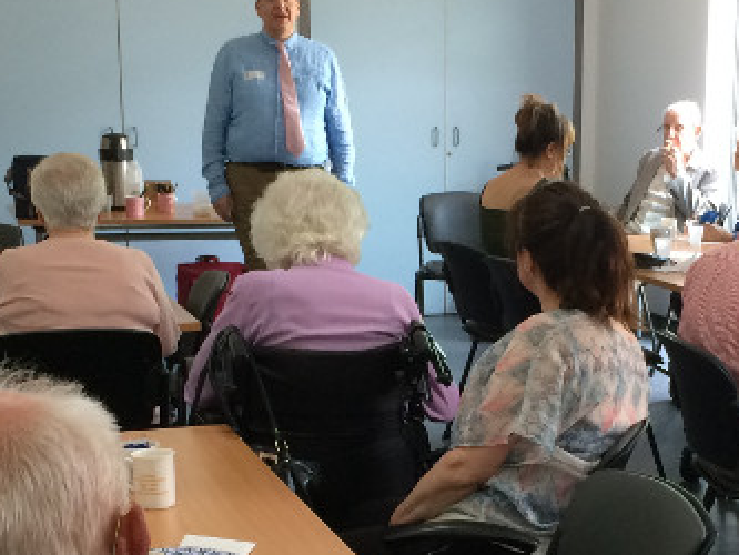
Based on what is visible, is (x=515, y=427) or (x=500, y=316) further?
(x=500, y=316)

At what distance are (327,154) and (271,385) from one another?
3.23 metres

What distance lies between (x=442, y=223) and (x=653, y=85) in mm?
1983

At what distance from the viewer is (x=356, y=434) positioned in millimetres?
3128

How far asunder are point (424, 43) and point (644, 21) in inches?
56.8

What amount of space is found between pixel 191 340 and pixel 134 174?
2.51 m

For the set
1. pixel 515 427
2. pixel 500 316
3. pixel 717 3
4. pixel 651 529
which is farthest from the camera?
pixel 717 3

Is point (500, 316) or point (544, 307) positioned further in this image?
point (500, 316)

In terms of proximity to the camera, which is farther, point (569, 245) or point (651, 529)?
point (569, 245)

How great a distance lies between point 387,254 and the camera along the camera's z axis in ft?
27.9

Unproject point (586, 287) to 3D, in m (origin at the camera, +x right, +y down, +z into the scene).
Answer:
(0.47, 0.02, 2.65)

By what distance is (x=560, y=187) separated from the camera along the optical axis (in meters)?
2.75

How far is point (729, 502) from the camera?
453cm

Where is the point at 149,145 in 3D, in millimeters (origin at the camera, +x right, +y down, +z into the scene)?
(-1352, -820, 7951)

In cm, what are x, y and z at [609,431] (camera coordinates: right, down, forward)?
(51, 33, 262)

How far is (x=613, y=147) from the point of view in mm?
8521

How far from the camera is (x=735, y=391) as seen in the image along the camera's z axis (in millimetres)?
3166

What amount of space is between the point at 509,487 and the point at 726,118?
17.8 feet

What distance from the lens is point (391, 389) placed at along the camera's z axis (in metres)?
3.14

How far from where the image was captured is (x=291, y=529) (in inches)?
88.8

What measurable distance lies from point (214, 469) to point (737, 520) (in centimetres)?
239

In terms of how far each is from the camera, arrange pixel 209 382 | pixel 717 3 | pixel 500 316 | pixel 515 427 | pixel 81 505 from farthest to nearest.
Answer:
pixel 717 3
pixel 500 316
pixel 209 382
pixel 515 427
pixel 81 505

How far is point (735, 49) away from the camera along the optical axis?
743cm
